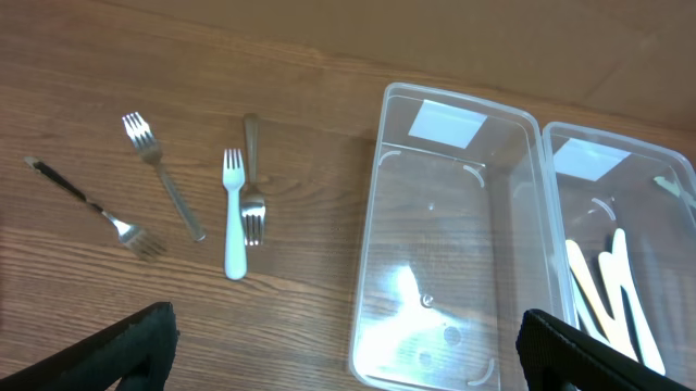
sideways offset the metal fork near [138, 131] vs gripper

left: 10.0 inches

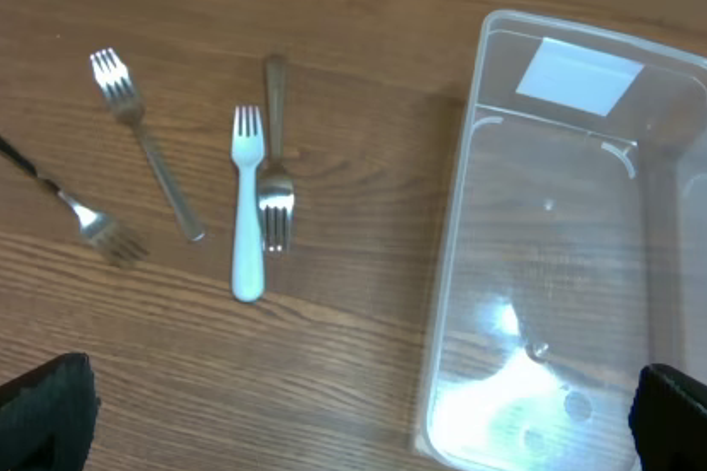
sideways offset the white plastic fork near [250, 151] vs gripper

left: 3.6 inches

